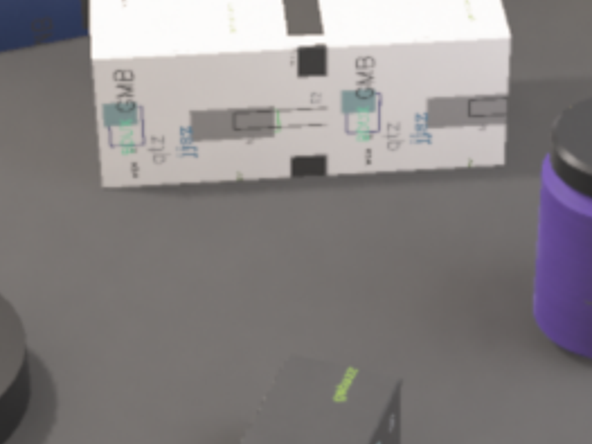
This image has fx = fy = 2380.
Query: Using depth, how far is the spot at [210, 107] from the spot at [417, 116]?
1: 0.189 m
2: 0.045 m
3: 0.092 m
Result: 3
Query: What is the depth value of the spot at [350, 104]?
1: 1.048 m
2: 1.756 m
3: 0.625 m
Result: 1
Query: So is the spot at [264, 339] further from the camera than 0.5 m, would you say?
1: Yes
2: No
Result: 1
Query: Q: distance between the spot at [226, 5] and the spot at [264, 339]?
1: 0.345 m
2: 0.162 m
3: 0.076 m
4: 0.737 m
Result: 2
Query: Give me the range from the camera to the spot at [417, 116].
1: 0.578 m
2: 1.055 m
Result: 2
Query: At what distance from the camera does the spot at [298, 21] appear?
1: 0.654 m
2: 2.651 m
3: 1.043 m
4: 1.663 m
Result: 3
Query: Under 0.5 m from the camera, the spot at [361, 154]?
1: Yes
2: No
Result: 2
